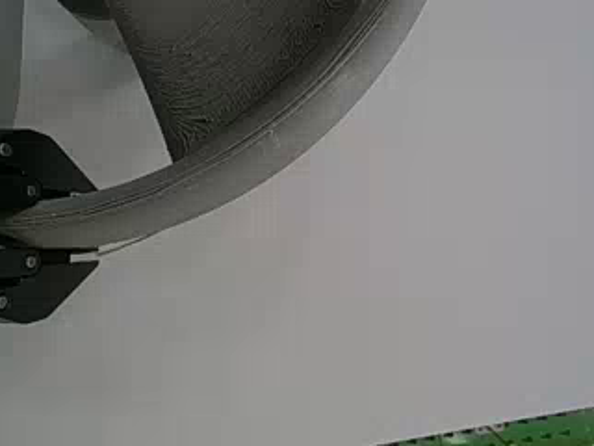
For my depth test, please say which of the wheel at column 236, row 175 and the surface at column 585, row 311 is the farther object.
The surface at column 585, row 311
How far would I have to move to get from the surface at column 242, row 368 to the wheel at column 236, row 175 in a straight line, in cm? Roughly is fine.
18 centimetres
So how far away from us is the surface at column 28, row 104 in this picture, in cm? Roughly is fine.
26 centimetres
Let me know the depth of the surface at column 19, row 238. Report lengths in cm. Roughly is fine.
11 centimetres
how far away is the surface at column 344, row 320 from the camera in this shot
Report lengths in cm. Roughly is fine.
26 centimetres
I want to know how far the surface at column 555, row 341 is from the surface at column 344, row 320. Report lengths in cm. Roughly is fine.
13 centimetres
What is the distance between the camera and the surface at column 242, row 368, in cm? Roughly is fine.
25 centimetres
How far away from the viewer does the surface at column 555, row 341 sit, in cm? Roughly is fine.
26 centimetres
